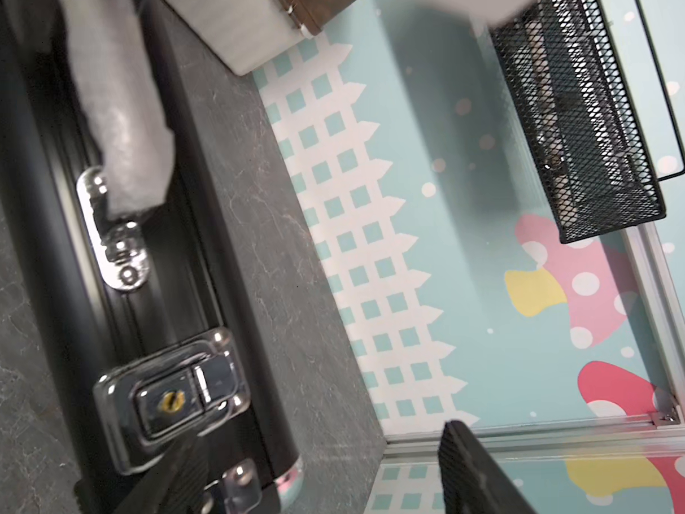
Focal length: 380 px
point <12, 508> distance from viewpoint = 21.6 cm
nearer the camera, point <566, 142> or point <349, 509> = point <566, 142>
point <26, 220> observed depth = 9.7 cm
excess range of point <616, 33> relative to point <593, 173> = 10.8 cm
